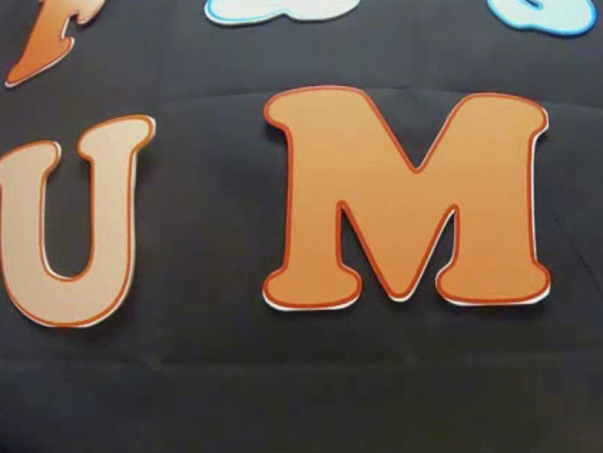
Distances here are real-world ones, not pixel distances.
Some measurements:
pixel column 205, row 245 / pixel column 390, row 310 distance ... 27.6 centimeters.
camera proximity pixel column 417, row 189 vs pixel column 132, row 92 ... Pixel column 417, row 189.
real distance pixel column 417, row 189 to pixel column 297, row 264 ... 19.6 centimeters.
